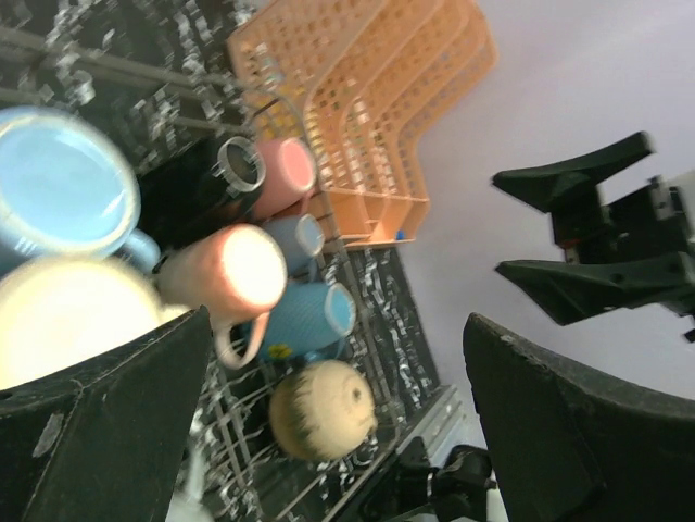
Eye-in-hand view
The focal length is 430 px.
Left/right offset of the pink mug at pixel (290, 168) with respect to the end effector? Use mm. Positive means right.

-51

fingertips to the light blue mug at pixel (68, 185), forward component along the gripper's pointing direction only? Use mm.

128

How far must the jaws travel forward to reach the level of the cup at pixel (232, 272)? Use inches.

5.5

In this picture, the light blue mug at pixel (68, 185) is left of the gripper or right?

left

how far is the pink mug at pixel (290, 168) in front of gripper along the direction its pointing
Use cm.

27.3

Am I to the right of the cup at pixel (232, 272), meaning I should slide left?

yes

